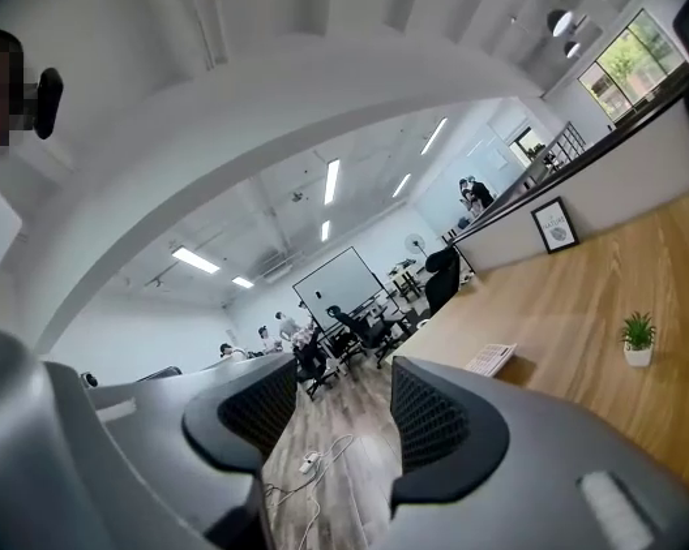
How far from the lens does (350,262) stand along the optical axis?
339.0 cm

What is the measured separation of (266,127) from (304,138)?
10.81 inches

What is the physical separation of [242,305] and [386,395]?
4670mm

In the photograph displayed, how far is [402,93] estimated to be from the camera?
134.2cm

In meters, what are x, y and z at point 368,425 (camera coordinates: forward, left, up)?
(1.745, -0.241, -1.532)

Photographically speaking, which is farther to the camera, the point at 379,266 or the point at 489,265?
the point at 379,266

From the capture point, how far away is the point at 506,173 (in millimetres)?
3795

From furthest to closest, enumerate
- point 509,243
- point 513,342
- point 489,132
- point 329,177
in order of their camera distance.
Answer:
point 489,132 → point 329,177 → point 509,243 → point 513,342

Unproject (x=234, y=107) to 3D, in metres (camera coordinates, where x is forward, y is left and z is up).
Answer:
(1.060, 0.813, 1.218)

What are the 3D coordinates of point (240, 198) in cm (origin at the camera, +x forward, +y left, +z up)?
(301.9, 177.5, 129.0)

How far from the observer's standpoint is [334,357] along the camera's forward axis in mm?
3445

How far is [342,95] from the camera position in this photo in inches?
47.97

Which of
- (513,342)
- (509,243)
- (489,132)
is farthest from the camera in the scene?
(489,132)

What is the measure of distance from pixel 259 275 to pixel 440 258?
517.2 centimetres

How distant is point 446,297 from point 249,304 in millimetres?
5243

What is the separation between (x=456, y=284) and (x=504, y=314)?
2.832ft

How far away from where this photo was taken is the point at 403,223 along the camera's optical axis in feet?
19.572

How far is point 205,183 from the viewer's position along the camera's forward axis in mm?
1001

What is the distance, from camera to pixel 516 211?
0.738 m

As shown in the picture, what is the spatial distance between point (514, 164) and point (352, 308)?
203.35 inches

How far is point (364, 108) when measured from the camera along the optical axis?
49.25 inches

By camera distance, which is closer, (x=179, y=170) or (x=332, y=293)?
(x=179, y=170)
